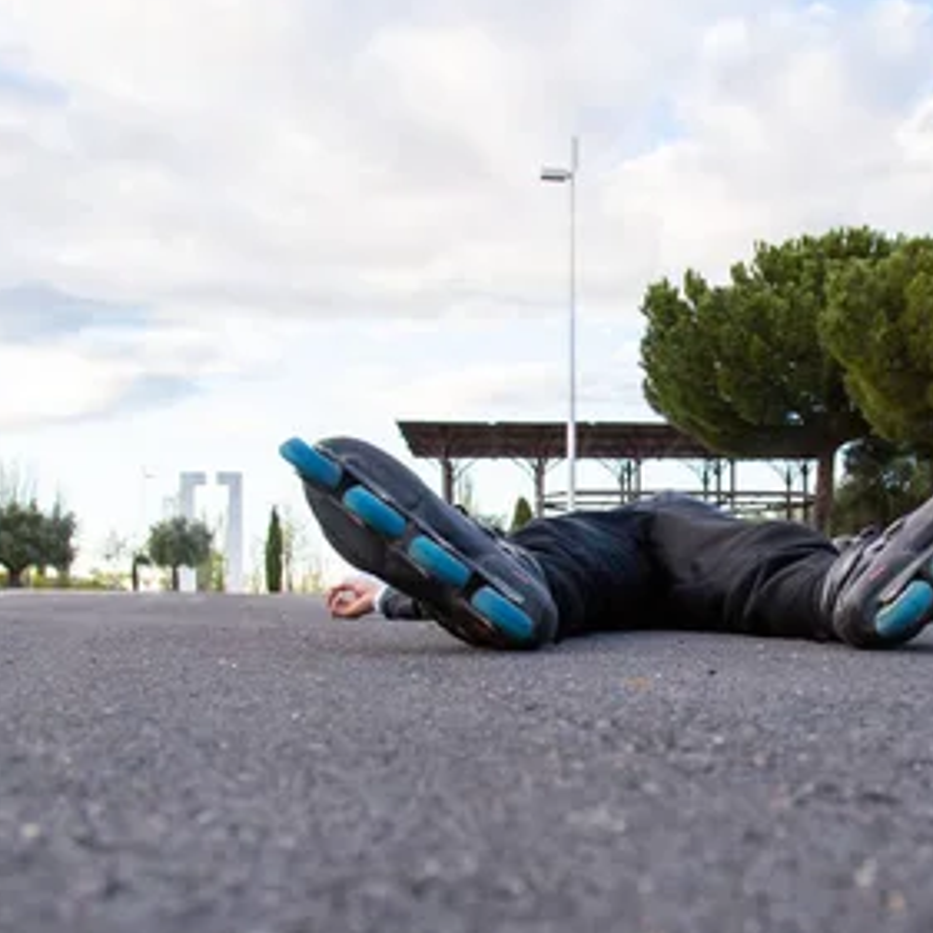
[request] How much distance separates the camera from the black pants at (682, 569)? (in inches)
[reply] 112.5 inches
